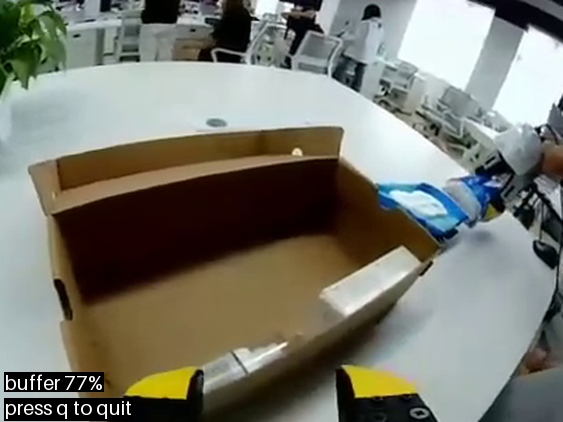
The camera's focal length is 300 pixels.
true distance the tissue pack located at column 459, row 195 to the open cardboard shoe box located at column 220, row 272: 41.1 cm
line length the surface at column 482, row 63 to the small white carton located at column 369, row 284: 529.5 cm
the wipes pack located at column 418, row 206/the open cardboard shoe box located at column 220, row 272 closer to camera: the open cardboard shoe box
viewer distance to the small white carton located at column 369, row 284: 21.7 cm
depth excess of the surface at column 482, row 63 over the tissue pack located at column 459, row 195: 310.8 cm
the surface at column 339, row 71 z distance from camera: 362.8 cm
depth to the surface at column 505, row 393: 21.8 cm
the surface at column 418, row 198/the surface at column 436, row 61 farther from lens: the surface at column 436, row 61
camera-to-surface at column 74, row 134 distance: 41.0 cm
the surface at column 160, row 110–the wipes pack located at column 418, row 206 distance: 49.7 cm
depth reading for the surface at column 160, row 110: 53.3 cm
